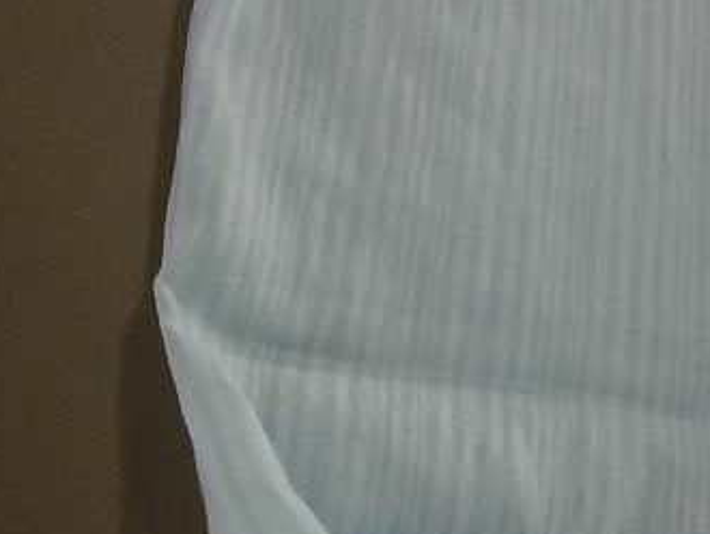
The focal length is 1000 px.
Q: Find the depth of the spot at pixel x=668, y=397. Answer in inches. Reply in plain English.
A: I'd say 8.8 in.
Q: Pick the nearer of the spot at pixel x=657, y=16 and the spot at pixel x=521, y=492. Reply in plain English.
A: the spot at pixel x=521, y=492
Q: Find the depth of the spot at pixel x=72, y=72. Answer in inches. Reply in plain English.
A: Approximately 9.0 in.
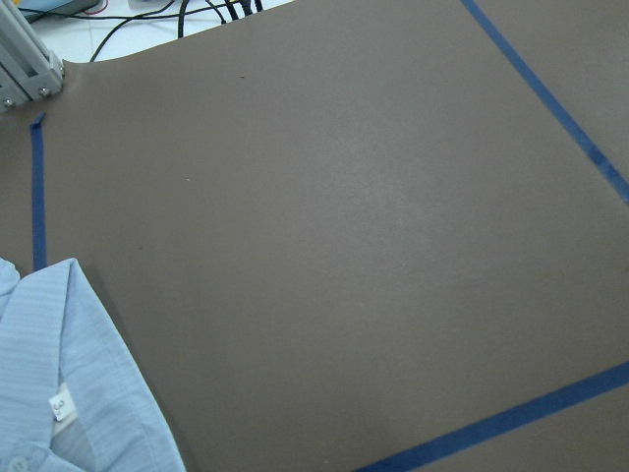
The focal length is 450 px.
Q: Find the depth of the spot at pixel x=527, y=18. Answer in inches. Reply in plain English.
A: I'd say 15.4 in.
Q: Pick the nearer of the spot at pixel x=205, y=393 and the spot at pixel x=582, y=120. Reply in plain English.
A: the spot at pixel x=205, y=393
Q: Find the depth of the spot at pixel x=405, y=245. Answer in inches. Reply in plain English.
A: Approximately 11.9 in.
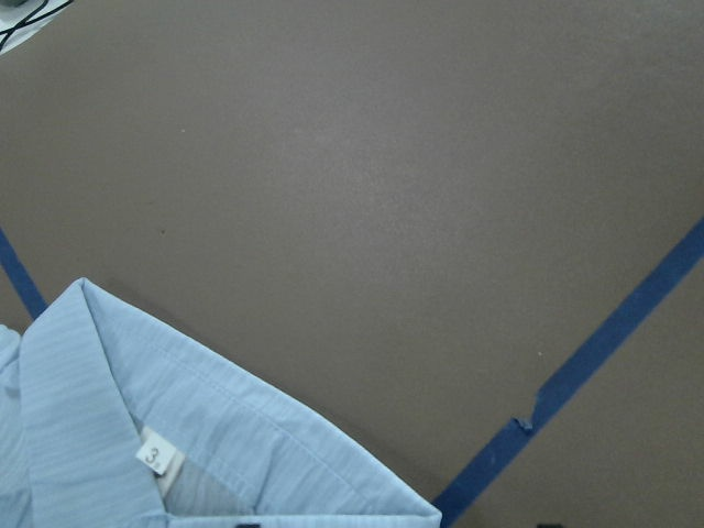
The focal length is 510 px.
Q: Find the depth of the spot at pixel x=473, y=240. Answer in inches. Reply in plain English.
A: I'd say 8.7 in.
Q: Pick the nearer of the spot at pixel x=182, y=327 and the spot at pixel x=550, y=429. Reply in plain English.
A: the spot at pixel x=550, y=429
Q: Find the depth of the spot at pixel x=646, y=261. Answer in inches. Reply in plain English.
A: Approximately 7.9 in.
